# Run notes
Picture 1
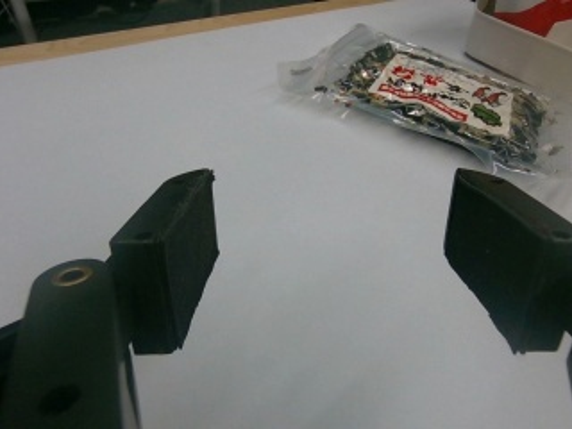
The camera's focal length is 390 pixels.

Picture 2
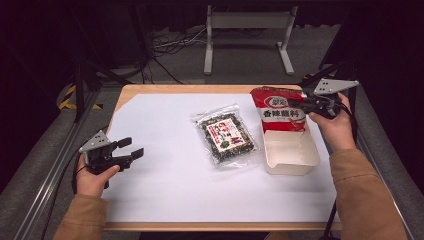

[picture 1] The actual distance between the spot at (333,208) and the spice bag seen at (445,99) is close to 169 mm.
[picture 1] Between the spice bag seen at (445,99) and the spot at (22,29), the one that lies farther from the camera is the spot at (22,29).
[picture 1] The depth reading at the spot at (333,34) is 441 mm.
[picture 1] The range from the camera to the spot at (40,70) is 317 mm.
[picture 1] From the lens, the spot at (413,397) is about 166 mm away.
